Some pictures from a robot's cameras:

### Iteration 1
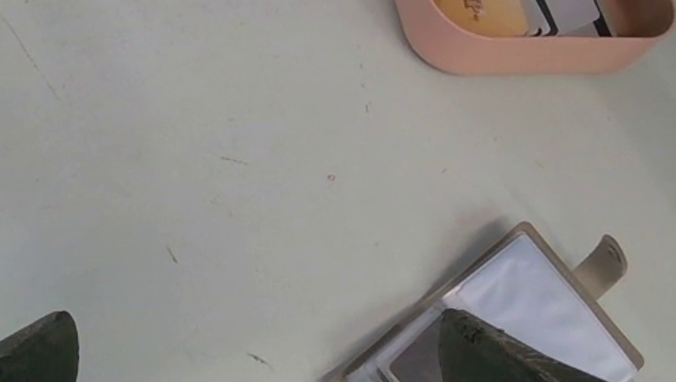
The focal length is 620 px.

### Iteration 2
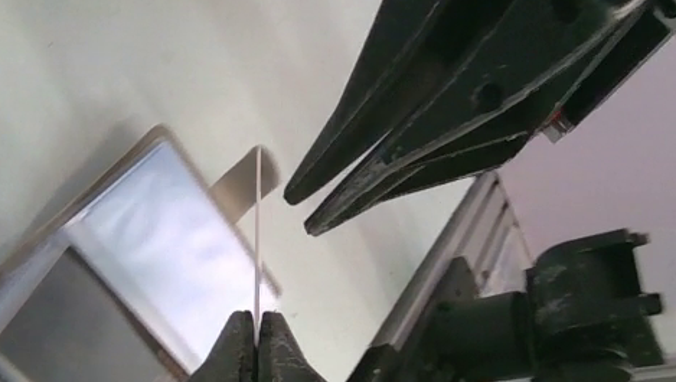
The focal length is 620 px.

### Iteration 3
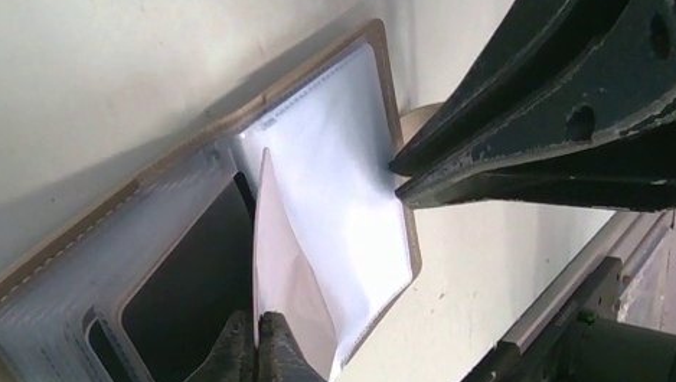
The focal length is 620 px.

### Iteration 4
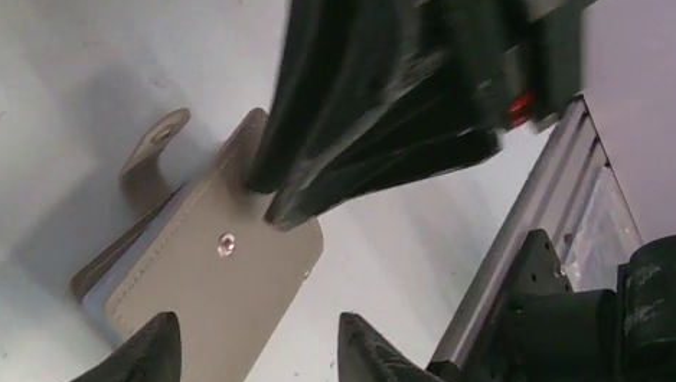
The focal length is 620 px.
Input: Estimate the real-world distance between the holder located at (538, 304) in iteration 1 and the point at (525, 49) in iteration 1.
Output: 0.164m
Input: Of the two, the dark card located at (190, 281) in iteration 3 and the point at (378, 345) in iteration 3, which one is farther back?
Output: The point at (378, 345) in iteration 3
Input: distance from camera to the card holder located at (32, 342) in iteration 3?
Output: 0.114m
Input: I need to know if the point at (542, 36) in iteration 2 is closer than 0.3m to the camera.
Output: Yes
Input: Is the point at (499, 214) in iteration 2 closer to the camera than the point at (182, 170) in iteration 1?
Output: No
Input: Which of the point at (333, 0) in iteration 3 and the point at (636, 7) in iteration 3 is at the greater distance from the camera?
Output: The point at (333, 0) in iteration 3
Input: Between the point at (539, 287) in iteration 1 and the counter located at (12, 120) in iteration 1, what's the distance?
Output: 0.300m
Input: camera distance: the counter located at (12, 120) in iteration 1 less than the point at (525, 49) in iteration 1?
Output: Yes
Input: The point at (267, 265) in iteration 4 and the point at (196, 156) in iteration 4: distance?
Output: 0.062m
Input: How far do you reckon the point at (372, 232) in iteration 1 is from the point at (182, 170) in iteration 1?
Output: 0.113m
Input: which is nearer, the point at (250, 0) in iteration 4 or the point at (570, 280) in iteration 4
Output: The point at (250, 0) in iteration 4
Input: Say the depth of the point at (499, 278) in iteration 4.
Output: 0.433m
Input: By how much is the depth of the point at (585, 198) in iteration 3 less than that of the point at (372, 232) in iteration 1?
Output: 0.173m
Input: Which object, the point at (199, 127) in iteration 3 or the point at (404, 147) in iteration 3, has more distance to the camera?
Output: The point at (404, 147) in iteration 3
